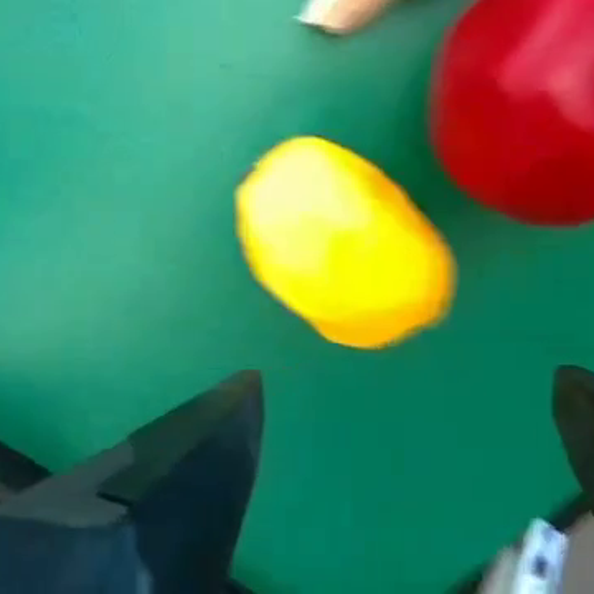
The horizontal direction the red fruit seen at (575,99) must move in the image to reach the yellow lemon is left.
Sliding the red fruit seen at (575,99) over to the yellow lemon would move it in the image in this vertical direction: down.
